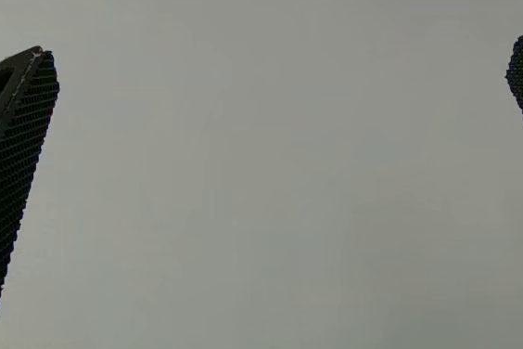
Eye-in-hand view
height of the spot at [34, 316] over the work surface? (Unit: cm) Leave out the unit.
0.0
